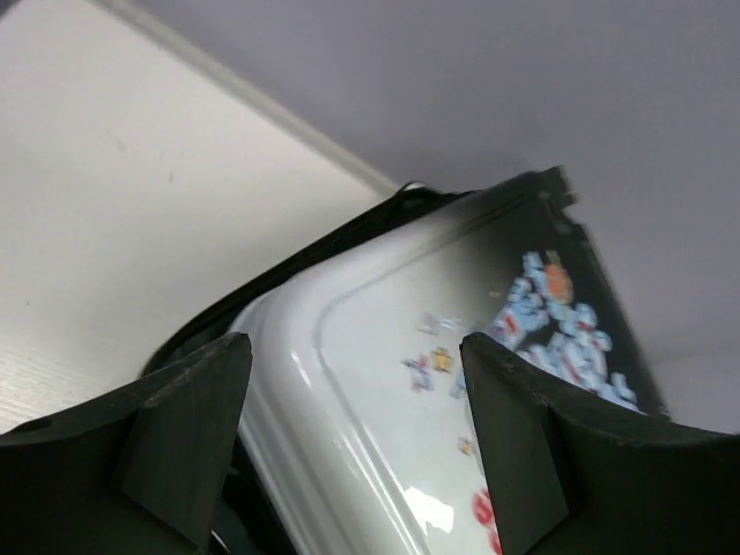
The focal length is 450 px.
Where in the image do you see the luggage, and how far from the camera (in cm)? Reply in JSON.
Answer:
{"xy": [393, 383], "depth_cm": 28.0}

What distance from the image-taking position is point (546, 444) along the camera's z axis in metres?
0.080

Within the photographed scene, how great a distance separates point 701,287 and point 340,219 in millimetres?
585

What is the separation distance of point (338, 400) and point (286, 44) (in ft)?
1.388

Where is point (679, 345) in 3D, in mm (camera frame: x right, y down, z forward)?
(598, 119, 875)

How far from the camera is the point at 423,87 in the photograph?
0.515 meters

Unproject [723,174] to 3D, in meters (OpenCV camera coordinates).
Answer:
(0.410, -0.129, 0.524)

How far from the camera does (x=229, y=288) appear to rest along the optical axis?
466 mm

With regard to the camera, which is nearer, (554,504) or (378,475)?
(554,504)

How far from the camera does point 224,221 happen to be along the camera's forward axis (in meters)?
0.484

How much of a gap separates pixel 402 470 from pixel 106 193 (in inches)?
14.46

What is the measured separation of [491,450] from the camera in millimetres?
117

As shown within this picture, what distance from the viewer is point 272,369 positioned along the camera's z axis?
0.817 ft

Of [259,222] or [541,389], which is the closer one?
[541,389]

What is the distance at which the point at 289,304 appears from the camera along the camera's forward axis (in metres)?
0.261

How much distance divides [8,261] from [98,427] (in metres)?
0.391

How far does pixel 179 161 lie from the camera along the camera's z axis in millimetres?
474

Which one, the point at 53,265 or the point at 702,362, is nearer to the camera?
the point at 53,265
